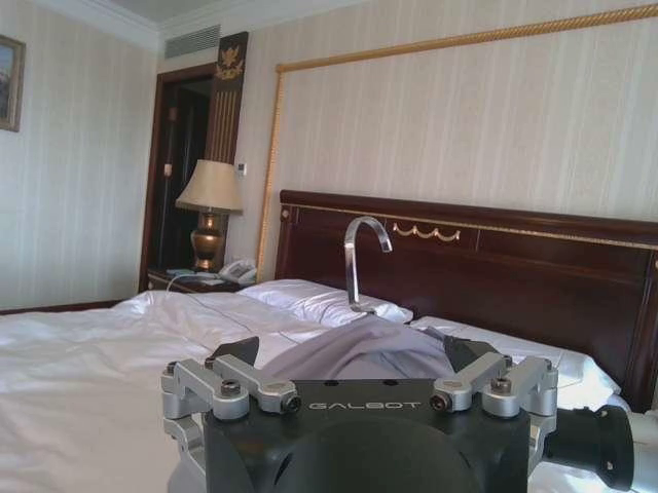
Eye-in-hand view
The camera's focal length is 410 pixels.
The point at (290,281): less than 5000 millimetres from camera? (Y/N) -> Y
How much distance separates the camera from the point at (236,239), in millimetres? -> 2908 millimetres
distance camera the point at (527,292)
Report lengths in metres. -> 1.709 metres
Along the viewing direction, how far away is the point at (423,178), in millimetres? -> 2048 millimetres
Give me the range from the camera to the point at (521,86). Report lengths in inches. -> 69.8 inches
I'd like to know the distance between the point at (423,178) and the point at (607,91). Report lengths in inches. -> 32.3 inches
